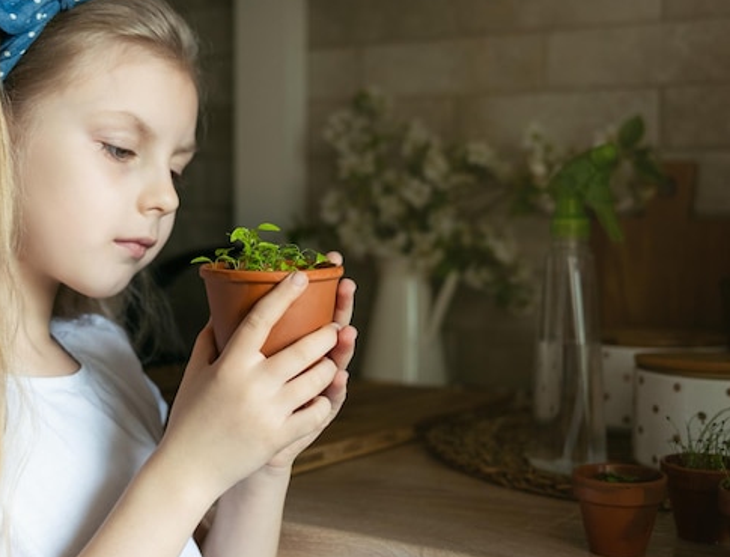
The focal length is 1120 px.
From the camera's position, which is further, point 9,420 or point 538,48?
point 538,48

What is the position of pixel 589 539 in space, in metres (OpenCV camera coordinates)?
(0.18, 0.21, 0.92)

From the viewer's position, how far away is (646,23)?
5.11 feet

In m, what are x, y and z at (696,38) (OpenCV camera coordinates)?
(0.45, -0.32, 1.52)

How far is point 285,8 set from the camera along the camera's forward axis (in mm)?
1812

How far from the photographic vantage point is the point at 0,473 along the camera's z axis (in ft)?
2.87

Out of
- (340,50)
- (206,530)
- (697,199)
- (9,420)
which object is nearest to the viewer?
(9,420)

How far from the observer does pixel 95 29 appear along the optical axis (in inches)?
37.3

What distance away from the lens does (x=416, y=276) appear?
1.67 meters

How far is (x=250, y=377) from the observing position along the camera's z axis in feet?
2.70

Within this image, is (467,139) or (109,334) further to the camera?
(467,139)

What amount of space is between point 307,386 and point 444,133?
0.97 m

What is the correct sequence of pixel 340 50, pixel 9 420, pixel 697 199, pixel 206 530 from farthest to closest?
pixel 340 50 > pixel 697 199 > pixel 206 530 > pixel 9 420

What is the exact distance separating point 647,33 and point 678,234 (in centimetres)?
28

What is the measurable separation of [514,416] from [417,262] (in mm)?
296

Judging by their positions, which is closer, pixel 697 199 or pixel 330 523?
pixel 330 523

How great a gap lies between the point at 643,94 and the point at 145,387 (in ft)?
2.71

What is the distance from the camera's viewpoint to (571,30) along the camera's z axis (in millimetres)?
1618

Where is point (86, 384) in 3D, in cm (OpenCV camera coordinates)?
(-26, 10, 104)

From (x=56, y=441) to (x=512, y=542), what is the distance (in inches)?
15.6

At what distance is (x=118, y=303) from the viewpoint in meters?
1.25

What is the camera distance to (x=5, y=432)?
2.98 feet

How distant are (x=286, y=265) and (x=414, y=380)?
2.85 feet
